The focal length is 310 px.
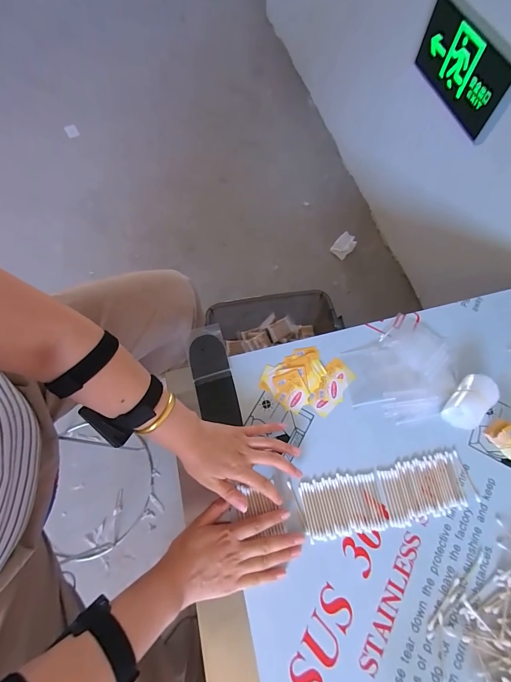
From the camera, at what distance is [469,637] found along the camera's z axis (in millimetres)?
373

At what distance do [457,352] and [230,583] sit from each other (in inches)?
19.46

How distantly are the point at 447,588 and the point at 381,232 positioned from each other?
44.10 inches

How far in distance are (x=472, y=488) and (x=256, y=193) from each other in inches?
51.68

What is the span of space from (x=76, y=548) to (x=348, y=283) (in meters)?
1.159

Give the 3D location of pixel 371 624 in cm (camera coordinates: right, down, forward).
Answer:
(14.6, 35.5, 38.8)

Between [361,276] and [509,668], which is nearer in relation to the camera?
[509,668]

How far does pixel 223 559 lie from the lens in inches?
15.50

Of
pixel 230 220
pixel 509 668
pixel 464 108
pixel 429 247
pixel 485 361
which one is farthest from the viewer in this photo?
pixel 230 220

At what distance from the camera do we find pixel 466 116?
771 millimetres

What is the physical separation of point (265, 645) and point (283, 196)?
1399 mm

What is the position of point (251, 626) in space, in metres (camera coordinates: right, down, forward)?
(-0.004, 0.358, 0.393)

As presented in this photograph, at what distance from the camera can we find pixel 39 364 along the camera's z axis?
300 millimetres

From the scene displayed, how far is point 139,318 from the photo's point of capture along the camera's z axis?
53.5 cm

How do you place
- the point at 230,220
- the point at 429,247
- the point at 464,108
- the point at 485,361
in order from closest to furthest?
the point at 485,361 → the point at 464,108 → the point at 429,247 → the point at 230,220

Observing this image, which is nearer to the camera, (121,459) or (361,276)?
(121,459)

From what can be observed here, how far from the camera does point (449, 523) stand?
42.7cm

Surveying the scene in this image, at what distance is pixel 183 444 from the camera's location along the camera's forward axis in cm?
40.8

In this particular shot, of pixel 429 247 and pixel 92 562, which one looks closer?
pixel 92 562

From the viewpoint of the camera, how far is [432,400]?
1.595 feet

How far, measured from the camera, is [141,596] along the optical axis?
34.7cm

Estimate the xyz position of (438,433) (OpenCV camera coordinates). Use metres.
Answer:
(0.285, 0.142, 0.475)

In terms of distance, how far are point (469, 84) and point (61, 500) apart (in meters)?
1.487
